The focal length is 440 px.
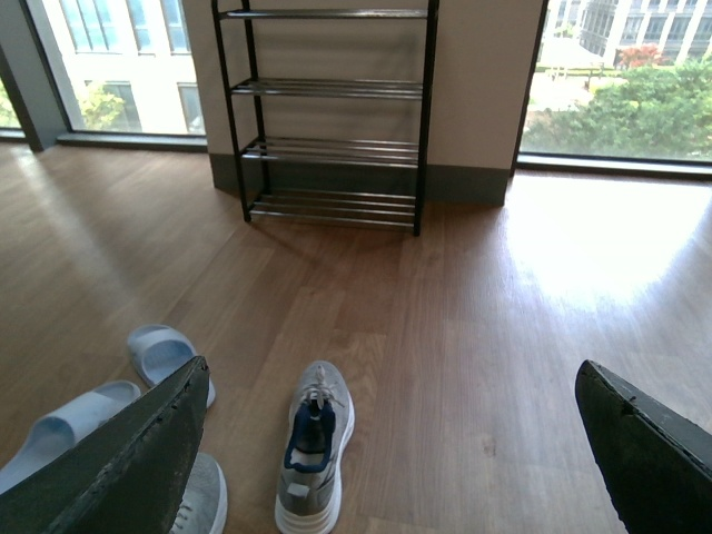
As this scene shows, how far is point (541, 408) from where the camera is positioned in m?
0.717

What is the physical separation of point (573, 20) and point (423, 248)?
3.381 feet

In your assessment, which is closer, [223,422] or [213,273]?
[223,422]

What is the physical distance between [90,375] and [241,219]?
0.639 metres

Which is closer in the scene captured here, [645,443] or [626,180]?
[645,443]

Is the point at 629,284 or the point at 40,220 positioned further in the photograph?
the point at 40,220

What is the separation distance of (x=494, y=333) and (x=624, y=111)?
4.063ft

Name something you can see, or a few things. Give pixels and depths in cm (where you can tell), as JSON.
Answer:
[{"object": "sneaker", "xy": [312, 446], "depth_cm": 52.7}, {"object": "rack", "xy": [335, 117]}]

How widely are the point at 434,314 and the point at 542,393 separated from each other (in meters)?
0.264

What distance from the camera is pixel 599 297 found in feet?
3.208

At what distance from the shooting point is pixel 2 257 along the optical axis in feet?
3.686

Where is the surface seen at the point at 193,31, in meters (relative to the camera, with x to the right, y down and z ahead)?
(-0.467, -0.688, 1.256)

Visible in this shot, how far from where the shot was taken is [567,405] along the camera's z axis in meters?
0.724

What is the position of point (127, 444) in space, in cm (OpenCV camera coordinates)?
(-3.7, 2.8, 7.0)

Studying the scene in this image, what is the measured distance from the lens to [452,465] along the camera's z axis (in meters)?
0.638

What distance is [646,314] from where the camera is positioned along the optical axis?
92.3 centimetres

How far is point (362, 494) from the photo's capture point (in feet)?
1.991

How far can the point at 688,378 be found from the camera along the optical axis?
2.517 feet
